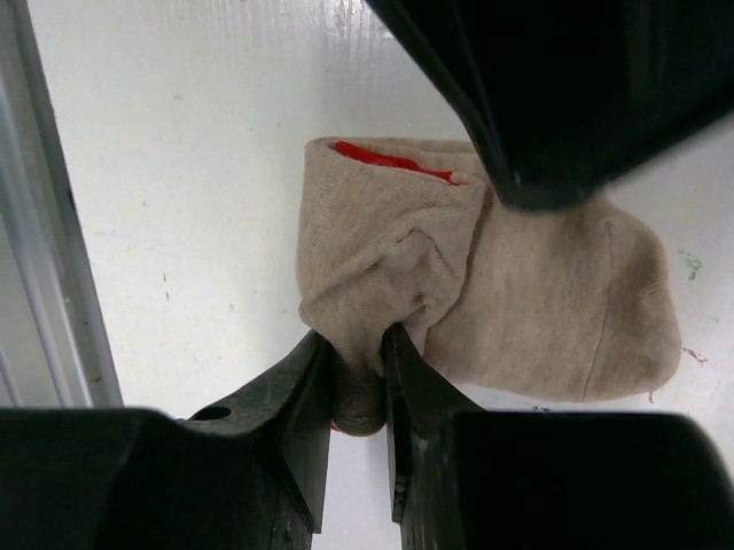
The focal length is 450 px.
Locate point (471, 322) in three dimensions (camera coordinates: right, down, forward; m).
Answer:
(0.030, 0.016, 0.143)

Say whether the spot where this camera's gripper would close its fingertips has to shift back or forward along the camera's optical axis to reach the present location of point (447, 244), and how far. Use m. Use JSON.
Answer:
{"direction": "back", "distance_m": 0.029}

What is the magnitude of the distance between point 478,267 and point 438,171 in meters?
0.033

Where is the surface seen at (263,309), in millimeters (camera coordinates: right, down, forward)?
(-43, 14, 172)

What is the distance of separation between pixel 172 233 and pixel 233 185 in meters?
0.033

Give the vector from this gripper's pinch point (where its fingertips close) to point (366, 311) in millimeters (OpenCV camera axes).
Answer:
(3, -8, -30)

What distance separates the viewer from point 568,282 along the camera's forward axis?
0.131 metres

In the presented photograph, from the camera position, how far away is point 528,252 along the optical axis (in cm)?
13.1

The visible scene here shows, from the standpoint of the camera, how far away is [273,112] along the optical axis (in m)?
0.142

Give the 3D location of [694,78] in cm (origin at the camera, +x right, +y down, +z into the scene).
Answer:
(3.6, -2.2, 5.1)

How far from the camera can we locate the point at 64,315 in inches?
7.58

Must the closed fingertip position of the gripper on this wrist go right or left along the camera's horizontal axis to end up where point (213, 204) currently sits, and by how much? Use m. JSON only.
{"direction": "left", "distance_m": 0.052}

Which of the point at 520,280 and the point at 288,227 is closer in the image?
the point at 520,280

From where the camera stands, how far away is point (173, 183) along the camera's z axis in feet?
0.522

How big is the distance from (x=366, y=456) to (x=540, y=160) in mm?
154

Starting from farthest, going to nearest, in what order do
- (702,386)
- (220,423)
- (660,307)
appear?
(702,386), (660,307), (220,423)

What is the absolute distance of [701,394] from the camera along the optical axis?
0.488 feet

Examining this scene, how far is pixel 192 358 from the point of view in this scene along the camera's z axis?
0.189 meters

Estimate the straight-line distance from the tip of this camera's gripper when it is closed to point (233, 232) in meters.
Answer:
0.058

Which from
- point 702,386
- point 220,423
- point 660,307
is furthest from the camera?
point 702,386

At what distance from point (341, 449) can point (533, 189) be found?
150 millimetres

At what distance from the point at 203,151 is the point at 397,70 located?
2.78 inches

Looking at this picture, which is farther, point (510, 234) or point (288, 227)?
point (288, 227)

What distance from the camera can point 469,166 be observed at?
12.6 centimetres

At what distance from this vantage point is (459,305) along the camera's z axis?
142mm

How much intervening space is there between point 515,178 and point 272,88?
93 millimetres

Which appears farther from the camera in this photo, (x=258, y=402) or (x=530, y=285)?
(x=530, y=285)
